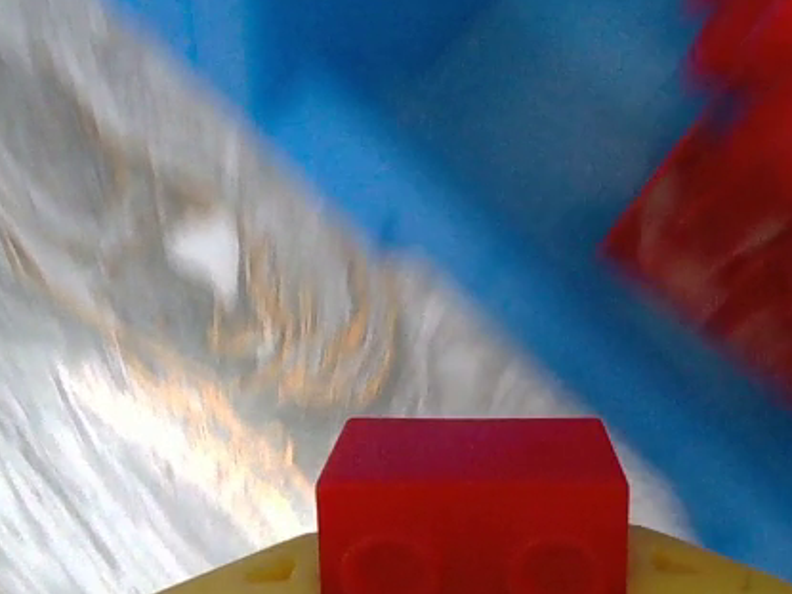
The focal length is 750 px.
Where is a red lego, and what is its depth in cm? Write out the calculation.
Pixel: (472, 535)
Opposite edges: (321, 582), (625, 582)
Apparent span = 625 - 321 = 304 px
Physical span ≈ 3.0 cm
Depth = focal length · physical span / apparent span = 750 · 3.0 / 304 = 7.4 cm
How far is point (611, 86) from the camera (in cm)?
16.4
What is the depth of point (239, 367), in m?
0.185
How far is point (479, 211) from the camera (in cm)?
12.1
